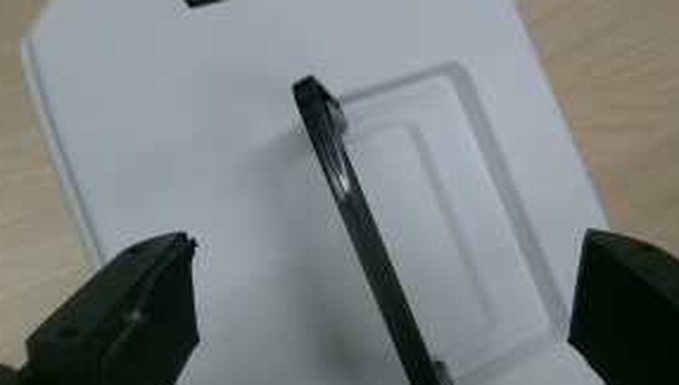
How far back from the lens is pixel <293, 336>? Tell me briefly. Looks like 16.3 cm.
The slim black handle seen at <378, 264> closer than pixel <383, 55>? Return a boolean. True
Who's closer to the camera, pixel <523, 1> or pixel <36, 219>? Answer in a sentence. Pixel <36, 219> is closer to the camera.
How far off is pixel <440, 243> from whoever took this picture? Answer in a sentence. It's roughly 18.2 cm from the lens.
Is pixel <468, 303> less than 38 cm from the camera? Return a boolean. True
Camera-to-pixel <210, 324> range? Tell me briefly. Roughly 15.8 cm from the viewpoint.
